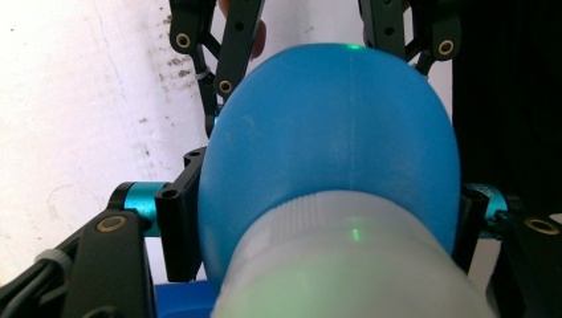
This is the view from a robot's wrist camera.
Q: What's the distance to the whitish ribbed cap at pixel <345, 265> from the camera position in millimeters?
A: 53 mm
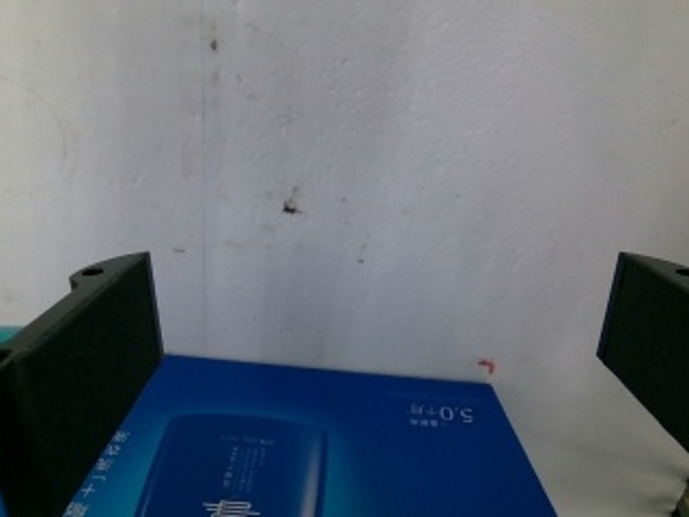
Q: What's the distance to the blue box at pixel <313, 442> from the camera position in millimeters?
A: 198 mm
